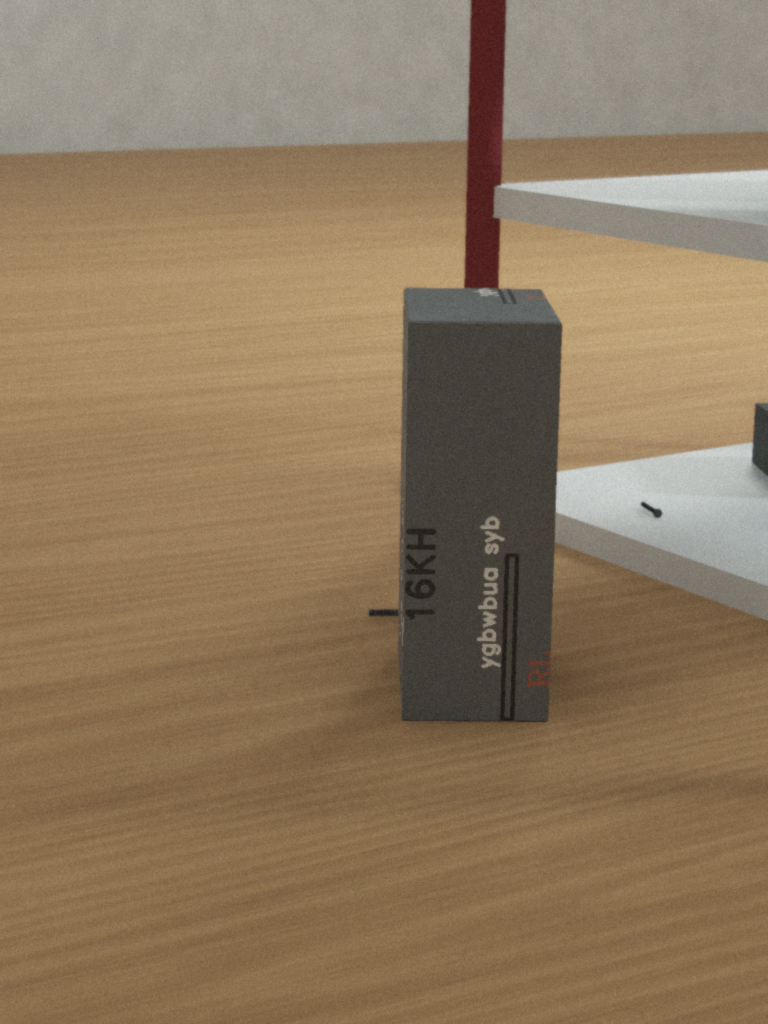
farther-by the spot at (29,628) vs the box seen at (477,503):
5.4 in
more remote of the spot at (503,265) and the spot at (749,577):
The spot at (503,265)
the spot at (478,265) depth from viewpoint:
43.9 in
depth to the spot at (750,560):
39.7 in
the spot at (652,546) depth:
40.7 in
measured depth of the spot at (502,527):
31.8 in
